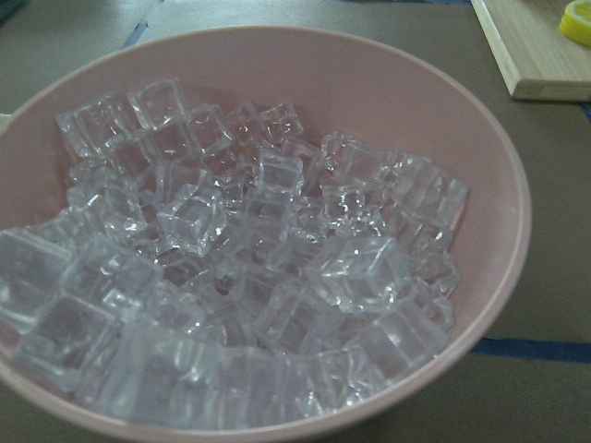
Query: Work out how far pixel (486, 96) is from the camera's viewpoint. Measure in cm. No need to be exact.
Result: 35 cm
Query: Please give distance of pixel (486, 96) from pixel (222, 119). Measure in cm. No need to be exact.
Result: 23 cm
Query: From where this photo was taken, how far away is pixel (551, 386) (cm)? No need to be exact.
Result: 20 cm
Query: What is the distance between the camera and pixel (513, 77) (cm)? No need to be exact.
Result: 34 cm
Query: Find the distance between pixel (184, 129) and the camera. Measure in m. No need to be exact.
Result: 0.23 m
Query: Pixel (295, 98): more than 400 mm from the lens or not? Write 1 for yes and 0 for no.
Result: 0
